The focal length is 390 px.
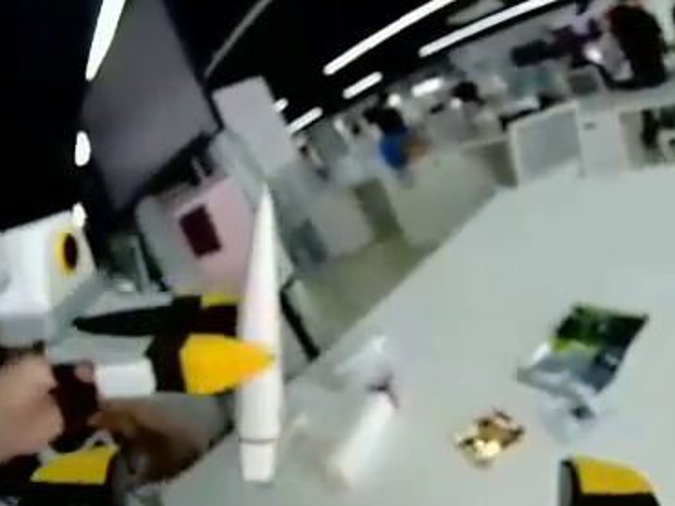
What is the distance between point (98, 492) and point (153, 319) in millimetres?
182

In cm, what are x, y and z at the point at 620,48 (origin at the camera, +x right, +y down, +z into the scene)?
(300.8, -226.2, 291.6)

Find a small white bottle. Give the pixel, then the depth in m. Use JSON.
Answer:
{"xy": [367, 437], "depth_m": 0.409}

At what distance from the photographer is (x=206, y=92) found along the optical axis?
0.556 m

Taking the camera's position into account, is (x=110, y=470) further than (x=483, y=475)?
No

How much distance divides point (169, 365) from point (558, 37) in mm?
4781

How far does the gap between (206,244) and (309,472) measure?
2.025 feet

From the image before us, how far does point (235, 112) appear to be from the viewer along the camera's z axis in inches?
176.96

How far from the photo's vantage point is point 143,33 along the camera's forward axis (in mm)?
587

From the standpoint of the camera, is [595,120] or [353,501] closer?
[353,501]

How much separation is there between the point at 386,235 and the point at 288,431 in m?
3.647

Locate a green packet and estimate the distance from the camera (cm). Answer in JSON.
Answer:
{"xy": [584, 345], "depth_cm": 38.5}

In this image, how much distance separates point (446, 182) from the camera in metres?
2.787

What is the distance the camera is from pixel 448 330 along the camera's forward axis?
1.894 feet

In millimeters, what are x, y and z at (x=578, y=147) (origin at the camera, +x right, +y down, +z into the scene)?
(1211, -553, 1647)

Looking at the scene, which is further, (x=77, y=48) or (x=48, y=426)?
(x=77, y=48)

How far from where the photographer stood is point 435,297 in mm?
706

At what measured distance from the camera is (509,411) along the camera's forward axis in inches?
14.32

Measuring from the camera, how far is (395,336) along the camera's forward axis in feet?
2.097
